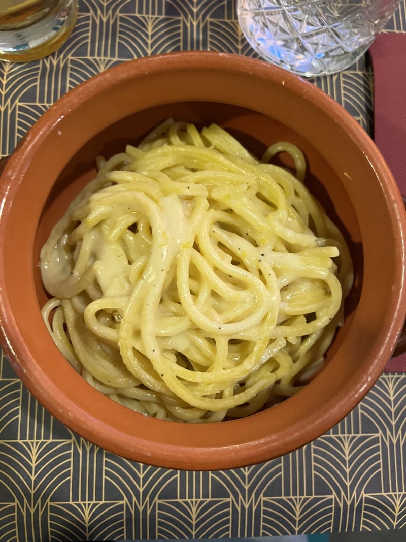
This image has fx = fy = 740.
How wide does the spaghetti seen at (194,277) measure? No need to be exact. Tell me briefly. roughly 130 millimetres
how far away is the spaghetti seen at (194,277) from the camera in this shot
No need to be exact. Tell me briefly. 314 millimetres, roughly.
